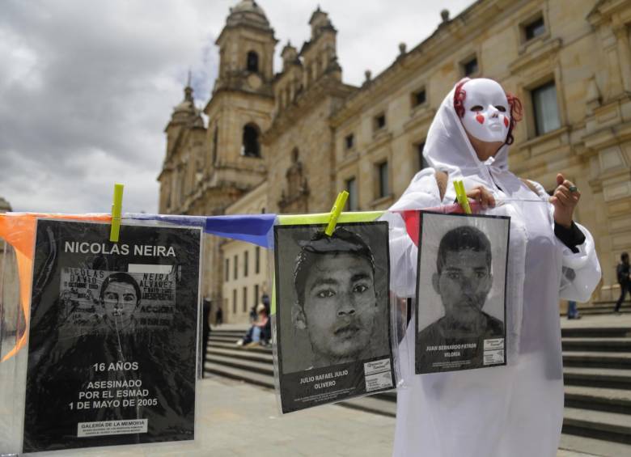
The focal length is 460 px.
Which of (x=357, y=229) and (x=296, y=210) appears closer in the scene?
(x=357, y=229)

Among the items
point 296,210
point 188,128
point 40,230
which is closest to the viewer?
point 40,230

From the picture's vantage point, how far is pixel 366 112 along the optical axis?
21.3 m

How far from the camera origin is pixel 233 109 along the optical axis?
45.8m

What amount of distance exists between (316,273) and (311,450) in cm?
336

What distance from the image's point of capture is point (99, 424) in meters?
1.74

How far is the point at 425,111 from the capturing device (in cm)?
1769

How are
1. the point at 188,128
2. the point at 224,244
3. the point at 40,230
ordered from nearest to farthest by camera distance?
the point at 40,230 < the point at 224,244 < the point at 188,128

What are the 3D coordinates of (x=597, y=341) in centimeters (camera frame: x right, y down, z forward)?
(407, 164, 658)

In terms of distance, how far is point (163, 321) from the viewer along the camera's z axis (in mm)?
1892

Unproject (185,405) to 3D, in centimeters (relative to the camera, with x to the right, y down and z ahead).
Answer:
(-53, 72, 185)

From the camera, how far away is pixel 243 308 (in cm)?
3475

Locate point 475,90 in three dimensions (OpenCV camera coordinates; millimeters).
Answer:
(906, -780, 2584)

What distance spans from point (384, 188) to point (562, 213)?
18.2m

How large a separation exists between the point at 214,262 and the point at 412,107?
26.3 metres

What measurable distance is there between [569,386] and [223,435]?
4.36 meters

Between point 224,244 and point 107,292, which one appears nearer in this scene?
point 107,292

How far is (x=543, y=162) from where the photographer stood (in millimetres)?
13180

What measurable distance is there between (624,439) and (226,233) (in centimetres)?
453

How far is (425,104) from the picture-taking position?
17.8 metres

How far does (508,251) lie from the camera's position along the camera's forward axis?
218 cm

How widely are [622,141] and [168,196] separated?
64.0m

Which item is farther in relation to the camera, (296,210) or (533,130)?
(296,210)
